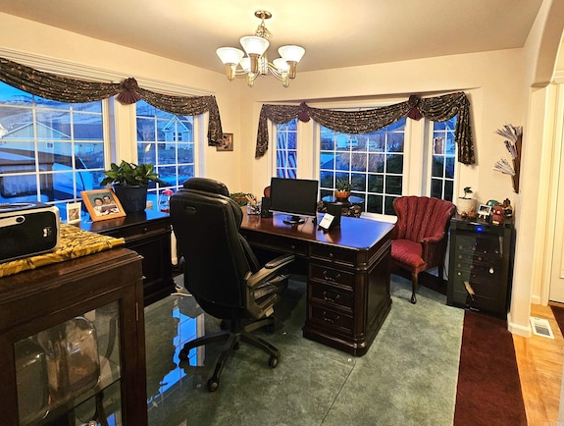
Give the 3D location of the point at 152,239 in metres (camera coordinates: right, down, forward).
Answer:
(-1.23, 0.25, 3.49)

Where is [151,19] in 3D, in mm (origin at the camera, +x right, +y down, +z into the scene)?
(-1017, -1510, 2845)

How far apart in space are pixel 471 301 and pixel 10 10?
457 cm

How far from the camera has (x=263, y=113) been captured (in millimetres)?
5113

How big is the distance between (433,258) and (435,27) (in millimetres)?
2131

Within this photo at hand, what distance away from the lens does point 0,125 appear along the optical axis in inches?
117

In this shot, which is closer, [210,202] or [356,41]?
[210,202]

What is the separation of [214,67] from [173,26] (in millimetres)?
1531

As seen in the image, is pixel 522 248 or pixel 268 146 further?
pixel 268 146

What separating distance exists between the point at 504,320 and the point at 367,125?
8.11 feet

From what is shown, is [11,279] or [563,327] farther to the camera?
[563,327]

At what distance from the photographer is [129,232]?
3.22 m

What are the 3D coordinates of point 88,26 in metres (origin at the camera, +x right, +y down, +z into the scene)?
(-1.62, -1.56, 3.06)

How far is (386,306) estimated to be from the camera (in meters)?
3.38

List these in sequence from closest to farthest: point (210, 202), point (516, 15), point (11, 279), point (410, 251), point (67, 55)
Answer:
point (11, 279)
point (210, 202)
point (516, 15)
point (67, 55)
point (410, 251)

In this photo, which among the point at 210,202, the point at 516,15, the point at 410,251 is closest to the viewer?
the point at 210,202

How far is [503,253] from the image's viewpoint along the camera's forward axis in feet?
10.9

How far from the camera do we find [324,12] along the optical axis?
2664 mm

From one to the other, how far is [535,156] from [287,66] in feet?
6.67

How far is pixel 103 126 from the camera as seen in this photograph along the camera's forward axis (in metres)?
3.74

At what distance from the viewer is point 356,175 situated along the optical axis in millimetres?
4796

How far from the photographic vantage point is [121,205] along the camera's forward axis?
3477 mm

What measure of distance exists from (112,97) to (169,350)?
2.57 meters
